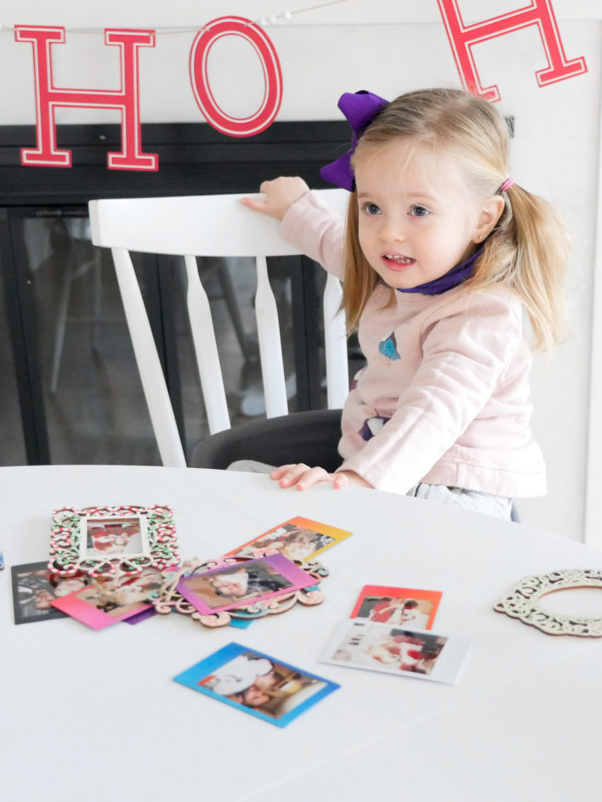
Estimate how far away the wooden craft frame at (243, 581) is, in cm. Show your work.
Endpoints: (149, 602), (320, 586)
Real span ≈ 12.2 cm
Apparent span = √((320 - 149)² + (602 - 586)²) = 172 px
Focal length ≈ 930 px
Depth = focal length × real span / apparent span = 930 × 12.2 / 172 = 66.0 cm
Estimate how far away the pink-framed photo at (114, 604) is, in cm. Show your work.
Endpoints: (63, 612), (164, 576)
Real span ≈ 7.8 cm
Apparent span = √((164 - 63)² + (612 - 576)²) = 107 px
Depth = focal length × real span / apparent span = 930 × 7.8 / 107 = 67.8 cm
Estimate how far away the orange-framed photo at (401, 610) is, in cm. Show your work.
Endpoints: (356, 599), (436, 612)
Real span ≈ 5.7 cm
Apparent span = √((436 - 356)² + (612 - 599)²) = 81 px
Depth = focal length × real span / apparent span = 930 × 5.7 / 81 = 65.4 cm
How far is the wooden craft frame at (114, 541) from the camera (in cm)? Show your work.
Endpoints: (49, 545), (177, 539)
Real span ≈ 10.4 cm
Apparent span = √((177 - 49)² + (545 - 539)²) = 128 px
Depth = focal length × real span / apparent span = 930 × 10.4 / 128 = 75.6 cm
